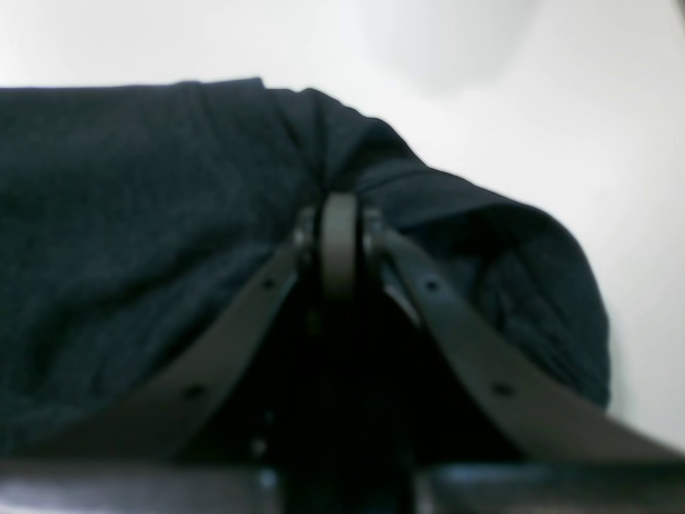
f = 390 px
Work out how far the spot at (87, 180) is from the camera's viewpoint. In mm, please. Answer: 128 millimetres.
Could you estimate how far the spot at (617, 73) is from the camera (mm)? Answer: 176 millimetres.
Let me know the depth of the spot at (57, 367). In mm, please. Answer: 118 millimetres.
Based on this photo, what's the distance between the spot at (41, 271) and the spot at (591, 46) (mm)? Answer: 240 millimetres.
